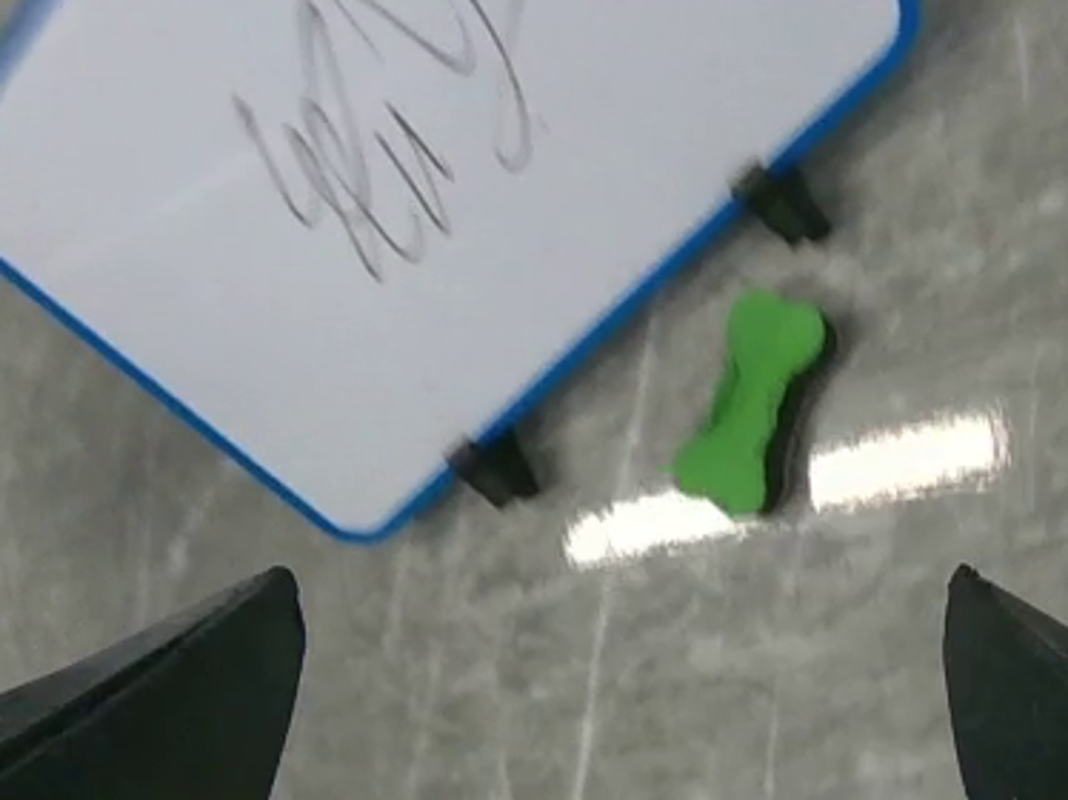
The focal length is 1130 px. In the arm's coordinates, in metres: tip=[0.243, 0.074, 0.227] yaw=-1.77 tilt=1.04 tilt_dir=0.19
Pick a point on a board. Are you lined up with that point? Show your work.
Board: at (378, 81)
Going straight down, the gripper lands at: (1048, 552)
Gap right in the picture ≈ -0.186 m
Gap up in the picture ≈ 0.150 m
Picture right, in the arm's axes = (cos(yaw), sin(yaw)) = (cos(-1.77), sin(-1.77)) = (-0.198, -0.980)
Picture up, in the arm's axes = (-sin(yaw), cos(yaw)) = (0.980, -0.198)
Move = gap right × picture right + gap up × picture up = -0.186 × (-0.198, -0.980) + 0.150 × (0.980, -0.198) = (0.184, 0.153) m
Target = tip + move = (0.243, 0.074) + (0.184, 0.153) = (0.427, 0.227) m
Length of the move = √(0.184² + 0.153²) = 0.239 m
Lined up (within 0.02 m)? 0.239 ≥ 0.02, so no
